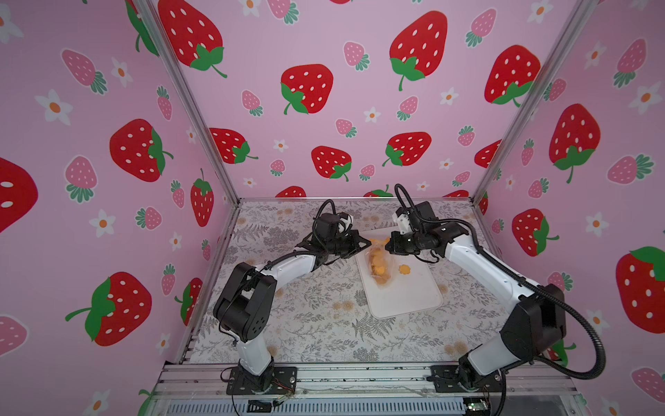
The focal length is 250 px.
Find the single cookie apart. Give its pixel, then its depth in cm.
(404, 269), 99.0 cm
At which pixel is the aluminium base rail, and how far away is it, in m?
(515, 389), 0.739 m
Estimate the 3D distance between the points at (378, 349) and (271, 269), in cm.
49.3
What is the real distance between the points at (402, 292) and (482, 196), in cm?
67.6
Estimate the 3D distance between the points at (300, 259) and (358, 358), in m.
0.410
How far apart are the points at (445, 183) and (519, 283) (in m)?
0.820
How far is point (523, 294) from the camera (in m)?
0.452
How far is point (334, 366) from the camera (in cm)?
78.7
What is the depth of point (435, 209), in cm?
120.2
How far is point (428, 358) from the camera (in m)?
0.797
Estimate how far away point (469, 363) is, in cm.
65.5
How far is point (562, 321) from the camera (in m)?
0.458
